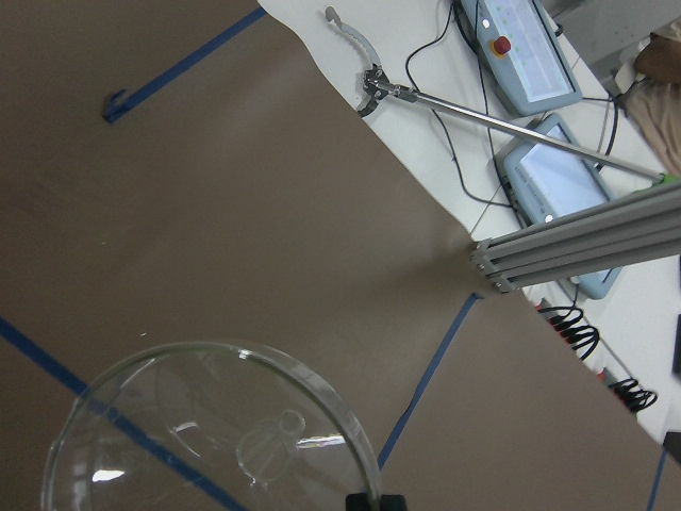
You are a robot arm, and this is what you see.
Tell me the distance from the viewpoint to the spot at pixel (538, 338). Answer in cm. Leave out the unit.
61.3
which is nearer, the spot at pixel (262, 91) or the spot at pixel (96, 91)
spot at pixel (96, 91)
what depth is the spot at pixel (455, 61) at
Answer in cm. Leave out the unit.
82.7
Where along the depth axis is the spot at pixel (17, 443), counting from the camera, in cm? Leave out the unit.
33.1
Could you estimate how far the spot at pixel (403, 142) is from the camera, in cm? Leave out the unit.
72.1
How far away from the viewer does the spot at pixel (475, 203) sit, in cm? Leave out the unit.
74.0
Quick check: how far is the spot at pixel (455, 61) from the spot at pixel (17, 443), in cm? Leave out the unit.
78.7
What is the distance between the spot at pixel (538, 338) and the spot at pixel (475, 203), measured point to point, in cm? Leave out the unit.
22.5
